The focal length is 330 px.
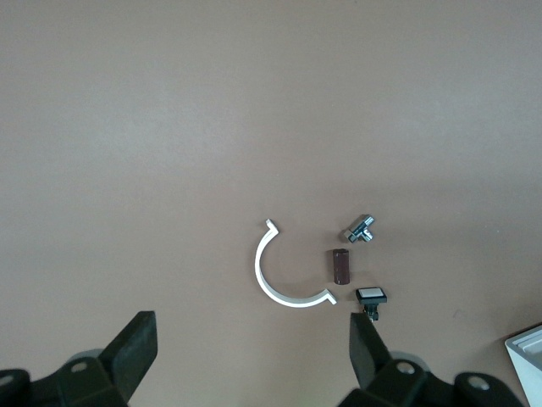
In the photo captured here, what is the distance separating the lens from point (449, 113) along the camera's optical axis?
1.893ft

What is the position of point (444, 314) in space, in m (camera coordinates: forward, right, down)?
(0.637, 0.333, 0.209)

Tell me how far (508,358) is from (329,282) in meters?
0.401

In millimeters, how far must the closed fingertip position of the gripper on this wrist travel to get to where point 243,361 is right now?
546

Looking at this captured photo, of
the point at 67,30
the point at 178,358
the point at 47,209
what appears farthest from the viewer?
the point at 178,358

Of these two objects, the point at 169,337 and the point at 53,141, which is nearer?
the point at 53,141

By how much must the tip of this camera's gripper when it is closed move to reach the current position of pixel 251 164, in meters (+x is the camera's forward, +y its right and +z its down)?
(0.425, -0.029, -0.139)

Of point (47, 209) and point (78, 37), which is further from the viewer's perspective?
point (47, 209)

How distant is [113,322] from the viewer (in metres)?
0.635

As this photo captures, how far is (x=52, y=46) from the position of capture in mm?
555

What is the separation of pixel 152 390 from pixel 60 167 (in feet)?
1.541

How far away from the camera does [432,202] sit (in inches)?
23.68

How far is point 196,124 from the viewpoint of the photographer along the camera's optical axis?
1.895ft

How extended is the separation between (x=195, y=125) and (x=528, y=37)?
59.4 cm

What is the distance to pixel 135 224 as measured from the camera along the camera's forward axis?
0.605 m

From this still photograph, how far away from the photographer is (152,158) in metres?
0.586

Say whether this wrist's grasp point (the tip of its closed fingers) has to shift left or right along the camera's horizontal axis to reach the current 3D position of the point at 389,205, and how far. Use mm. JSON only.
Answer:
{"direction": "right", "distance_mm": 222}

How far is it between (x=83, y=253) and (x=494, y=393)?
2.198 feet

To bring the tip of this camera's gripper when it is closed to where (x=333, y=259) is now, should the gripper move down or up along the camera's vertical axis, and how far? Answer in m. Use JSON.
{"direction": "down", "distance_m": 0.034}

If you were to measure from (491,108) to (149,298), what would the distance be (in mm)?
719

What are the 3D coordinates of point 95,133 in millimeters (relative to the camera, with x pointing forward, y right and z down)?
(579, -317, -131)

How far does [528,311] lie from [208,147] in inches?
27.20

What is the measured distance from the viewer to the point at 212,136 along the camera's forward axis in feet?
1.907

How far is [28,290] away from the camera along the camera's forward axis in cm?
62.3

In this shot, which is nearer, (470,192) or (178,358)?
(470,192)

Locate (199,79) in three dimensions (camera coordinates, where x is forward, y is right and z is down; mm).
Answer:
(565, -128, -221)

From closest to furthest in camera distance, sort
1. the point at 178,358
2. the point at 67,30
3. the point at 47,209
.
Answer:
the point at 67,30 → the point at 47,209 → the point at 178,358
